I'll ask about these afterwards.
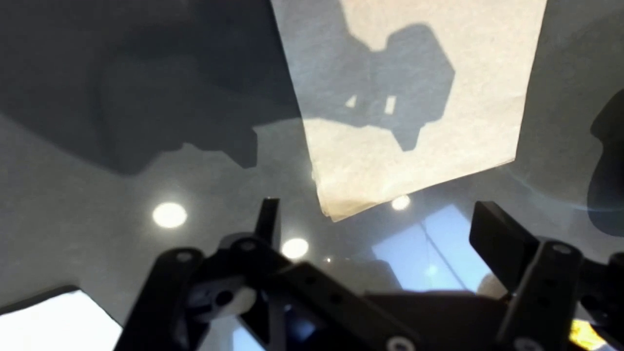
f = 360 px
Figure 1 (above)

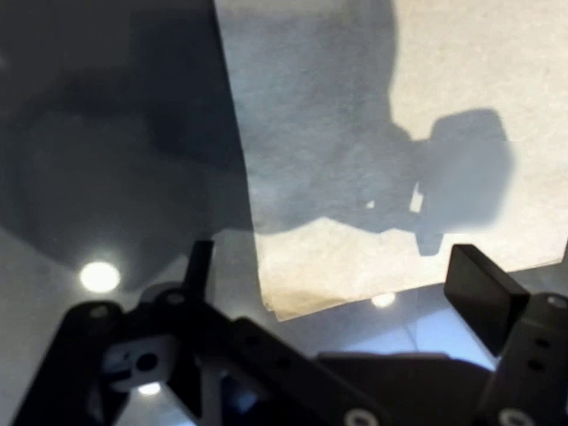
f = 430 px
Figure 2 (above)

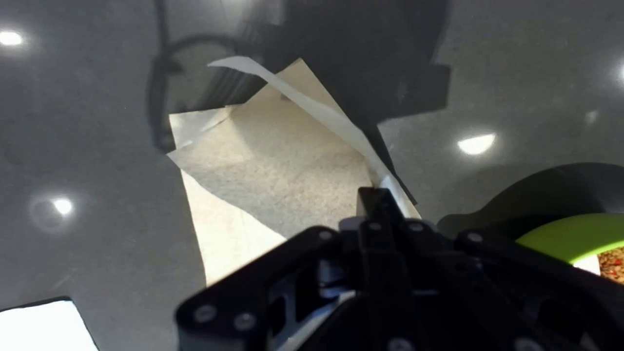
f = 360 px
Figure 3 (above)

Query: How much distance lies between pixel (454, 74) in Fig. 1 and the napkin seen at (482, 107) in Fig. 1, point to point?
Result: 3.2 cm.
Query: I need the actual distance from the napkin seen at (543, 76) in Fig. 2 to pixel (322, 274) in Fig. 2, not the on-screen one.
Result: 10.8 cm.
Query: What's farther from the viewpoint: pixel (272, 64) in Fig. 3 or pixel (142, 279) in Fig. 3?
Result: Pixel (142, 279) in Fig. 3.
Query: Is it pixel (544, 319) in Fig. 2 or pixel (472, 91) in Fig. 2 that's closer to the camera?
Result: Pixel (544, 319) in Fig. 2.
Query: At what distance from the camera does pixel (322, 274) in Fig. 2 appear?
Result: 18.7 cm.
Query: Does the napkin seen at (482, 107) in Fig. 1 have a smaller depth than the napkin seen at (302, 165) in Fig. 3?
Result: Yes.
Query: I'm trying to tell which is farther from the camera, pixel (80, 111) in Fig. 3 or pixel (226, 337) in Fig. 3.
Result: Pixel (80, 111) in Fig. 3.
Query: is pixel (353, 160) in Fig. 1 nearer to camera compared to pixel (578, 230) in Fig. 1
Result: Yes.
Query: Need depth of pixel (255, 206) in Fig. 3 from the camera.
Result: 29.5 cm.
